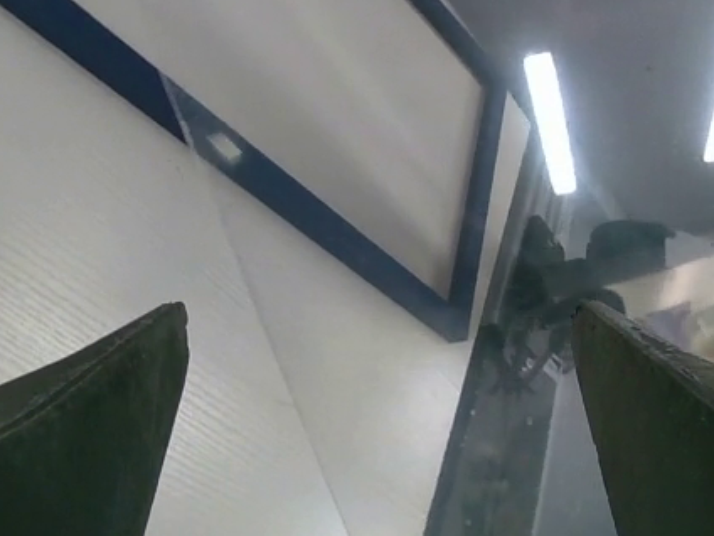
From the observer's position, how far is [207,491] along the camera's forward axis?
392 mm

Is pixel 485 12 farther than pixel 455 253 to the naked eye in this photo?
Yes

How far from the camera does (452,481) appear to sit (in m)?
0.552

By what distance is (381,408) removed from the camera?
0.509 metres

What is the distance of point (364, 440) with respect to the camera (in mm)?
488

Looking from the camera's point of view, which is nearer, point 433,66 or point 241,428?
point 241,428

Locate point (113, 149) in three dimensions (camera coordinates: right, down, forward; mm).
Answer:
(-145, -71, 395)

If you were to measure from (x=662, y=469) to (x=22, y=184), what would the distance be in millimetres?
347

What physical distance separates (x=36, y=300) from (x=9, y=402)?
0.281 meters

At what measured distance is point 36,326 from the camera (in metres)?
0.344

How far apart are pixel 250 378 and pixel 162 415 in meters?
0.300

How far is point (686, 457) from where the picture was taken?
92 millimetres

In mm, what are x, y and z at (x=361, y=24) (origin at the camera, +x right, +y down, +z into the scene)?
(4, -227, 601)

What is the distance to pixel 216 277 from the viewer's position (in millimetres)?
428

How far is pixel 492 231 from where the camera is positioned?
0.682m

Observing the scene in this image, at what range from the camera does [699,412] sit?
87mm

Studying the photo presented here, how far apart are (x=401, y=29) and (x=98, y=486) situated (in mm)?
612

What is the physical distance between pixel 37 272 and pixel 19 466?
295mm

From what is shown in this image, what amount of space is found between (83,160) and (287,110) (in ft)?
0.569

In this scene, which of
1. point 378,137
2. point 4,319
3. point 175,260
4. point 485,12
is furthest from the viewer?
point 485,12

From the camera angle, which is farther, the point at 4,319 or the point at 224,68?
the point at 224,68

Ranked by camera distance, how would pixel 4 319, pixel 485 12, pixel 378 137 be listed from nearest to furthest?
pixel 4 319, pixel 378 137, pixel 485 12

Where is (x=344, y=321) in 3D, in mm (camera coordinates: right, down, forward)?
(-9, 40, 501)
